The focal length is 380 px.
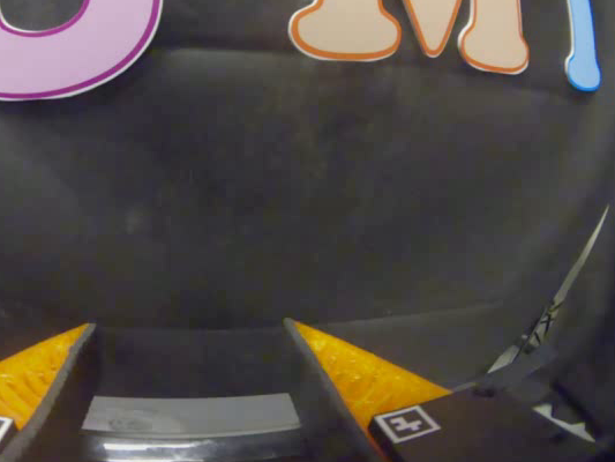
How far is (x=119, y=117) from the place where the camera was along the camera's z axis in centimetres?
28.9

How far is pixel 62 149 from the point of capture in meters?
0.293

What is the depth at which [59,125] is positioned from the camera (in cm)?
27.8

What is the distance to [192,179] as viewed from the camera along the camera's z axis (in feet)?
1.121

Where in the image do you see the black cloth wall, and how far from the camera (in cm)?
[201,193], 35.2 cm

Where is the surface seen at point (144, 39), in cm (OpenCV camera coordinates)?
(-12.6, -18.1, 25.2)

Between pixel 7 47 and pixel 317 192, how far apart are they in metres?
0.344

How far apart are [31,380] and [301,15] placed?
1.041ft

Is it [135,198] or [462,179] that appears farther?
[462,179]

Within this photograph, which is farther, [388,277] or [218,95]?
[388,277]

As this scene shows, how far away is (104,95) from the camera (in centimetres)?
27.4

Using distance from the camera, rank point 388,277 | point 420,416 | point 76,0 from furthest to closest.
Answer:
point 388,277, point 76,0, point 420,416

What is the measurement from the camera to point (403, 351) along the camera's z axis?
22.94 inches

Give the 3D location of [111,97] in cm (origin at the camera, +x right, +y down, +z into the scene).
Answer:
(-16.6, -13.3, 27.7)

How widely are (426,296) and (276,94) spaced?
0.379 meters

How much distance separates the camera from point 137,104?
287 mm

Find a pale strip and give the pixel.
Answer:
(574, 272)

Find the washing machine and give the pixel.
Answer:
(189, 445)

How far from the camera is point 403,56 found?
0.316m

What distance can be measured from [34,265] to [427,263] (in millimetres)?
489
